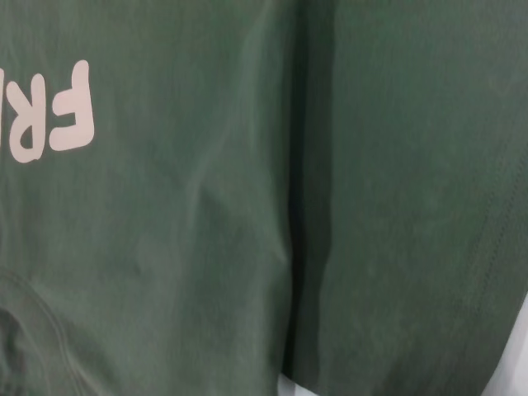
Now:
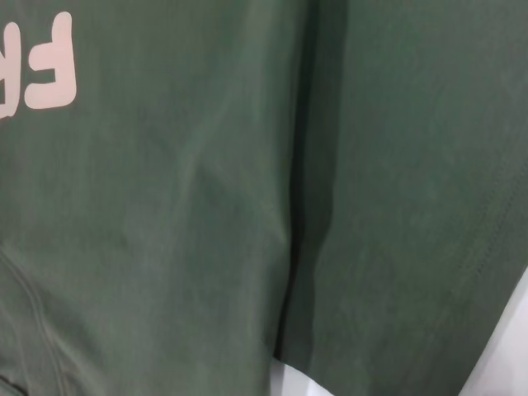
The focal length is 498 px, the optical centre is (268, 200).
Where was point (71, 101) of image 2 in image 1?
[89, 142]
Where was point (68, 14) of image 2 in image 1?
[86, 62]
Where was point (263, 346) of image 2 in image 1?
[269, 367]
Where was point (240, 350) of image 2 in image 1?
[248, 372]
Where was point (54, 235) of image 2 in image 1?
[76, 268]
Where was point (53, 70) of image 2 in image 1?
[73, 114]
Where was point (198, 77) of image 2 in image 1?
[200, 109]
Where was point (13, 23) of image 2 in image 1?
[39, 74]
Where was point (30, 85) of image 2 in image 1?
[53, 129]
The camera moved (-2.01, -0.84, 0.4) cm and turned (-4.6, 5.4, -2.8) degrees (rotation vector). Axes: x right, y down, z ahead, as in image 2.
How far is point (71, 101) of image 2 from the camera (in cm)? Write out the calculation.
In image 1: (89, 142)
Lens distortion: small
Without the rotation = (89, 142) rotated by (4.6, -5.4, 2.8) degrees = (35, 87)
Parallax in x = 35 - 71 = -36 px
Pixels from centre = 35 - 268 = -233 px
Depth = (focal length * move right - pixels from centre * move ahead) / parallax = (498 * (-2.01) - (-233) * 0.4) / (-36) = (-1000.98 - (-93.2)) / (-36) = -907.78 / (-36) = 25.2 cm
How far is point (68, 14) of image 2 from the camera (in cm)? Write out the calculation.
In image 1: (86, 62)
Lens distortion: small
Without the rotation = (86, 62) rotated by (4.6, -5.4, 2.8) degrees = (33, 1)
Parallax in x = 33 - 68 = -35 px
Pixels from centre = 33 - 268 = -235 px
Depth = (focal length * move right - pixels from centre * move ahead) / parallax = (498 * (-2.01) - (-235) * 0.4) / (-35) = (-1000.98 - (-94)) / (-35) = -906.98 / (-35) = 25.9 cm
